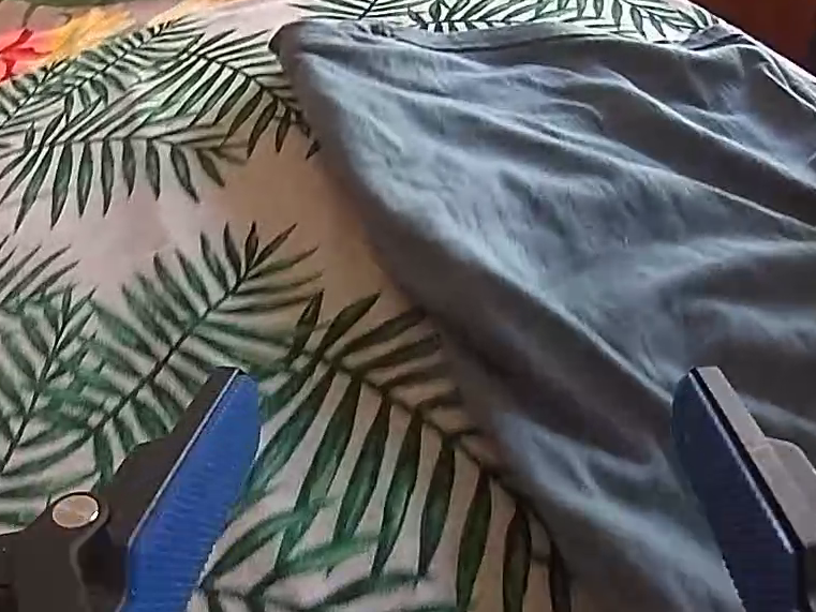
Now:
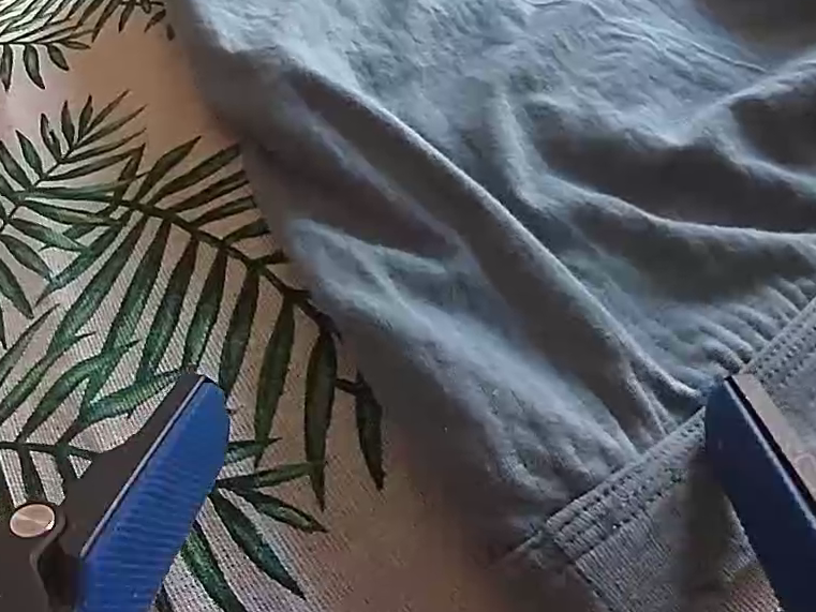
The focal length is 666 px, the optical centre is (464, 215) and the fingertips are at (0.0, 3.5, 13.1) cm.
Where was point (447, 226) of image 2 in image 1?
[638, 432]
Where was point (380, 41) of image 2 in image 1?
[550, 223]
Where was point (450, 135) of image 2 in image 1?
[626, 335]
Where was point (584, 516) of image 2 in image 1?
out of view
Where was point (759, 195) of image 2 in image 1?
out of view
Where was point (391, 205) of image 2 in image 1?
[579, 403]
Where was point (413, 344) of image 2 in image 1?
[612, 536]
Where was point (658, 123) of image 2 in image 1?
[803, 325]
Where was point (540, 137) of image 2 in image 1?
[706, 339]
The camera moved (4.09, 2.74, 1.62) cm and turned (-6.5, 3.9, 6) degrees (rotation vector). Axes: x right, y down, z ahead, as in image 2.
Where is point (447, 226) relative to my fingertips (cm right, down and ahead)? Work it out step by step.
Same point in image 1: (638, 432)
Lens distortion: too large to triangulate
Estimated depth ≈ 14.0 cm
Right of the camera = (x - centre x) · depth / focal length = (447 - 464) · 14.0 / 666 = -0.4 cm
Down from the camera = (y - centre y) · depth / focal length = (226 - 215) · 14.0 / 666 = 0.2 cm
Offset = (right, down, depth) - fingertips = (-0.4, 0.2, 14.0) - (0.0, 3.5, 13.1) = (-0.4, -3.3, 0.9) cm
Between the fingers? no
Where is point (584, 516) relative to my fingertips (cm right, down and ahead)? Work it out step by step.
Same point in image 1: out of view, so can't triangulate
Estimated depth ≈ 9.8 cm
Right of the camera ≈ 1.9 cm
Down from the camera ≈ 4.8 cm
Offset = (right, down, depth) - fingertips = (1.9, 4.8, 9.8) - (0.0, 3.5, 13.1) = (1.9, 1.3, -3.3) cm
Between the fingers? maybe
